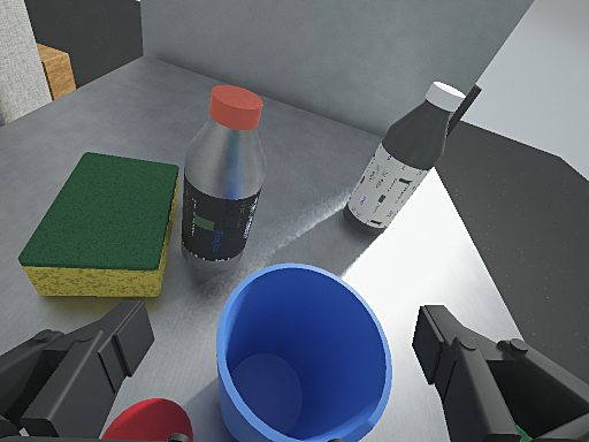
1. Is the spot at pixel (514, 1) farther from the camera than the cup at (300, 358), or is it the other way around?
The spot at pixel (514, 1)
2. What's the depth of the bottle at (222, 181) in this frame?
0.175 m
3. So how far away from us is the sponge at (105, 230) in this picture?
0.192 m
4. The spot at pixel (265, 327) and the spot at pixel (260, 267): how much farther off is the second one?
0.077 m
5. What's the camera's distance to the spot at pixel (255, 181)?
0.188 m
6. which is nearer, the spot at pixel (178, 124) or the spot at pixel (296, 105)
The spot at pixel (178, 124)
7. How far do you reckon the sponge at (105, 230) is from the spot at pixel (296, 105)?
0.459 m
